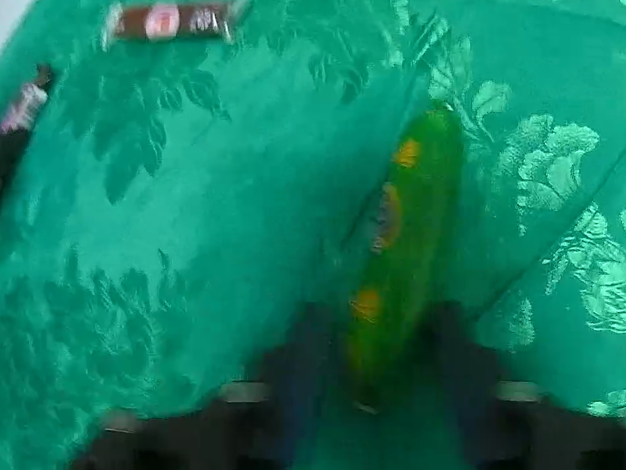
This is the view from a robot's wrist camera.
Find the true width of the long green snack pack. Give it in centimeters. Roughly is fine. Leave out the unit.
2
